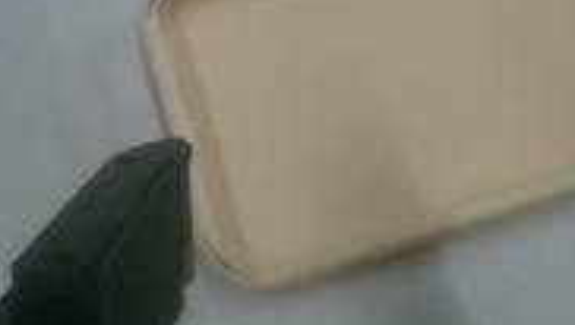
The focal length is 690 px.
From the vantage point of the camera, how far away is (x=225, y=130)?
17.0 cm

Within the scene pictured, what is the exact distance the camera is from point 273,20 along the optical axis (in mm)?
178

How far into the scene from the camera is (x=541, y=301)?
0.154 metres

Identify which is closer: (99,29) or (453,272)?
(453,272)

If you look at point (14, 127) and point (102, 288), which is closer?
point (102, 288)

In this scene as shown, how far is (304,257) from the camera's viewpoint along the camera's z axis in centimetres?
16.0

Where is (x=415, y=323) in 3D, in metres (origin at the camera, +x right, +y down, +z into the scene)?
(0.029, 0.036, 0.154)

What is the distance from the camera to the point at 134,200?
0.081 meters

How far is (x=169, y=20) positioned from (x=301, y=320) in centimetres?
8.3

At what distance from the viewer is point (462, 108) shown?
16.8 cm

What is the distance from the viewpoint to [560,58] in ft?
0.557

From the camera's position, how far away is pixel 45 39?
180mm

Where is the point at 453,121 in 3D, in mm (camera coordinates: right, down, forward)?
(41, -10, 167)

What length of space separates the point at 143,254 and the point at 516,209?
0.348ft

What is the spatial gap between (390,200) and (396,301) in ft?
0.077

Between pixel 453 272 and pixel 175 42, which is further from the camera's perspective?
pixel 175 42

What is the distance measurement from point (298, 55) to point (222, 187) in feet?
0.128

